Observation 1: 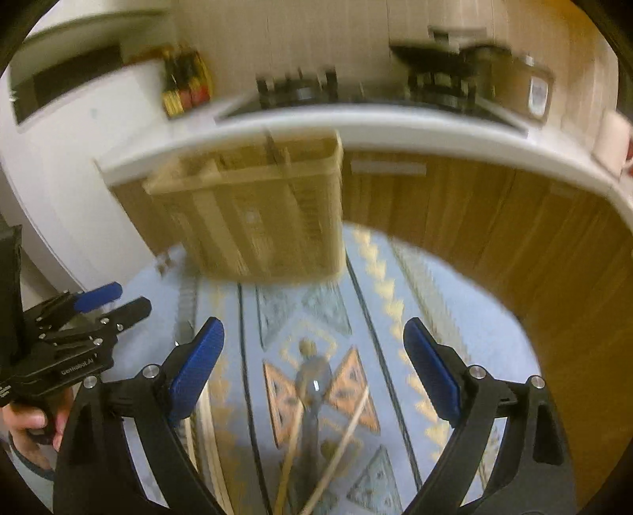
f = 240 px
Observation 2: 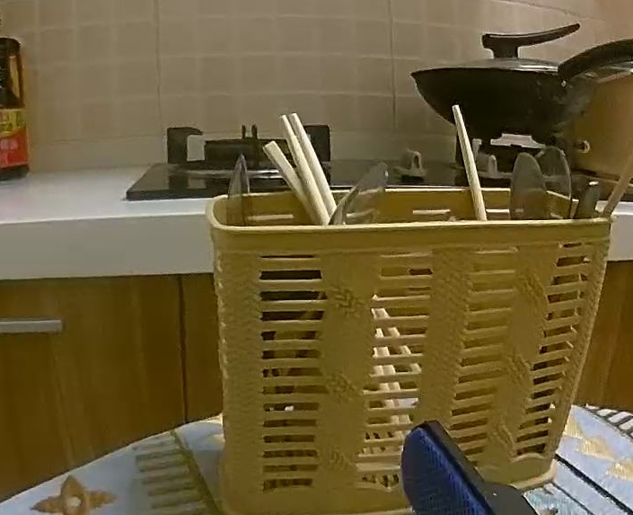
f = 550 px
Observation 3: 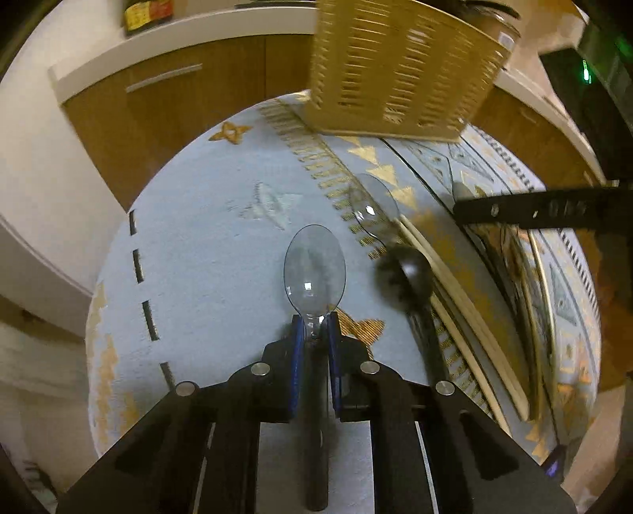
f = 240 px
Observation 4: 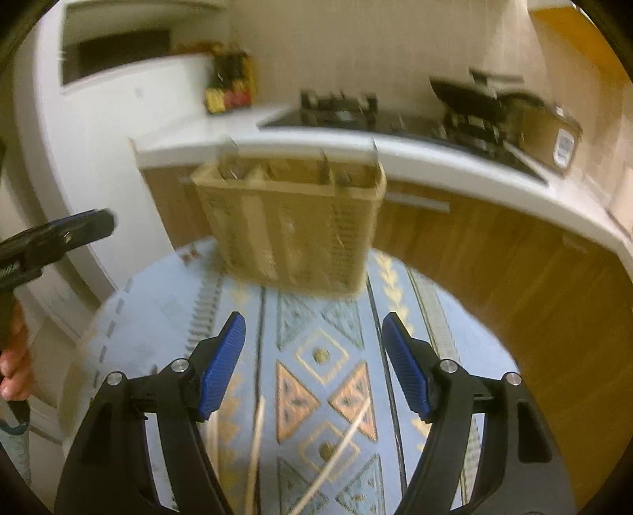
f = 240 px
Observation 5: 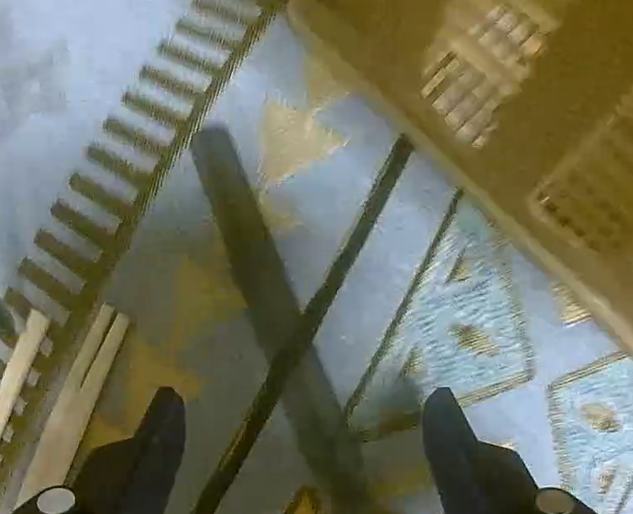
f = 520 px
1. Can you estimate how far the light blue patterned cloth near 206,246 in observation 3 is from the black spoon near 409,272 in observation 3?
12.9 cm
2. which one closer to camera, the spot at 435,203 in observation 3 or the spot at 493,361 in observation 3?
the spot at 493,361 in observation 3
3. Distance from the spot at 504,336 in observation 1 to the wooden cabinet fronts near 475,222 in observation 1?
38.4 cm
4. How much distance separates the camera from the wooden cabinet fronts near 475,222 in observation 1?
49.9 cm
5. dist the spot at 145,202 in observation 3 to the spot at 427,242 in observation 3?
22.7 cm
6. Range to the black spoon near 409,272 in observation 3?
13.2 cm
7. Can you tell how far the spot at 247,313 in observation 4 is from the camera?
28.4 cm
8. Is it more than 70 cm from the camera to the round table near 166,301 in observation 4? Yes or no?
no
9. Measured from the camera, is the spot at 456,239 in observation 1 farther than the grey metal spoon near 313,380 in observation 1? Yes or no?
yes
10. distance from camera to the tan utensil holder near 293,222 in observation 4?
22.6 cm
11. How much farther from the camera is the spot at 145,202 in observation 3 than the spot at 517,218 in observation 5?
2.9 cm
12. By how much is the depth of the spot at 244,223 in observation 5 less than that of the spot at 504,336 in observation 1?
6.1 cm
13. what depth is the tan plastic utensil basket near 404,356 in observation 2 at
23.0 cm
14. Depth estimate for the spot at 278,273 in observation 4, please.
28.9 cm
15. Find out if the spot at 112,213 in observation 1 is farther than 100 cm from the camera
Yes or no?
no
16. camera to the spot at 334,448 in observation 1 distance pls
16.5 cm
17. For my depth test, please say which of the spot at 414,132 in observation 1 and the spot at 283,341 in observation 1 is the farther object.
the spot at 414,132 in observation 1
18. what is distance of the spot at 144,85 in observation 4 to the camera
42.3 cm
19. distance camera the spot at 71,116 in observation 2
93.9 cm
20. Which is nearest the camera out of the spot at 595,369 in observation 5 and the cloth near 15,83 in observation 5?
the spot at 595,369 in observation 5
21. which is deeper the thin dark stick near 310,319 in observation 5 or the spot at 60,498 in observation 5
the thin dark stick near 310,319 in observation 5
